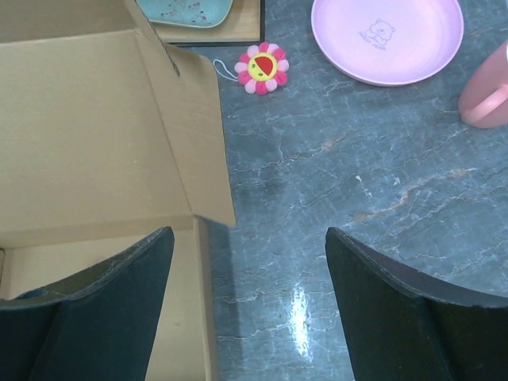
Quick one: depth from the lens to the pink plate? 42.5 cm
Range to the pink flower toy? 40.8 cm
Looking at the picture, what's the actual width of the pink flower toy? 6.8 cm
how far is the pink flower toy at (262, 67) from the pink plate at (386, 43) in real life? 17.9 cm
